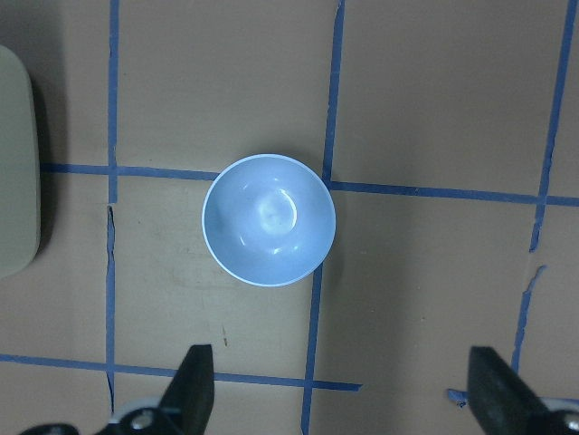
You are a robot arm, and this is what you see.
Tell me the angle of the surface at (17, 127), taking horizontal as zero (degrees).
45
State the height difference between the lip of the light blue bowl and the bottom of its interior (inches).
1.8
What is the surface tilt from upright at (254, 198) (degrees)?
72
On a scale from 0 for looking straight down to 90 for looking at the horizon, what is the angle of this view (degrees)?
9
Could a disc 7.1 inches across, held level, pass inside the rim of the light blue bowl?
no
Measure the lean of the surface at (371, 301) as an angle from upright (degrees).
90
